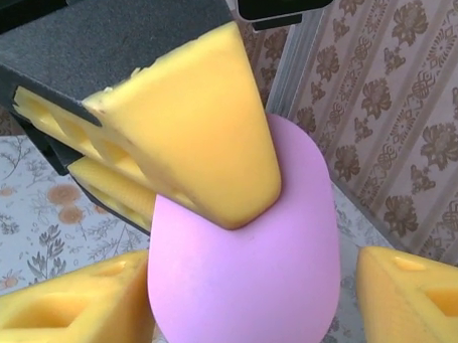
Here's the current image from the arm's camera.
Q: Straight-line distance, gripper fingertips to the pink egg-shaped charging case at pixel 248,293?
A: 0.017 metres
